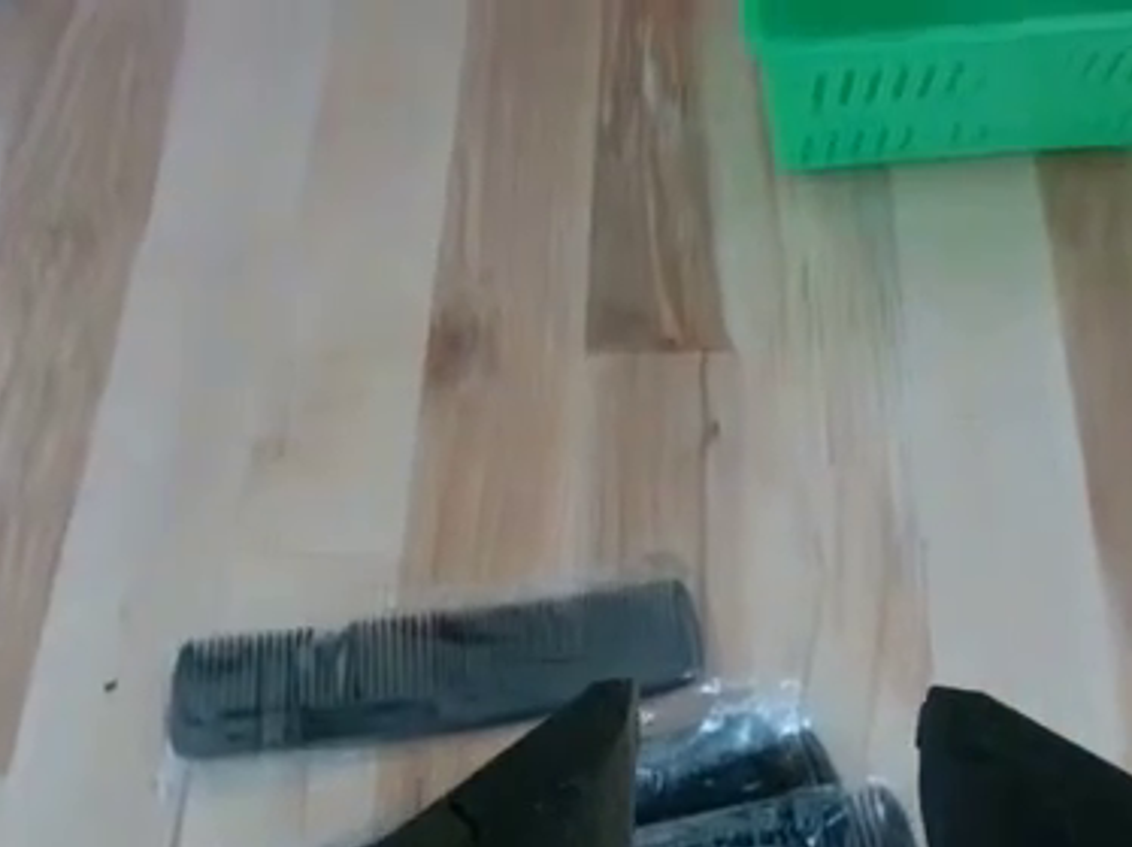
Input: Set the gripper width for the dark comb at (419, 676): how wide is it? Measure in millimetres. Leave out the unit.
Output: 29
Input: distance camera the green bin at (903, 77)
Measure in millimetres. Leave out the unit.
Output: 248
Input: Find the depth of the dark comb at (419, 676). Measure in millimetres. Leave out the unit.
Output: 234
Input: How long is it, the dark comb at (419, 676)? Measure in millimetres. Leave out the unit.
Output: 126
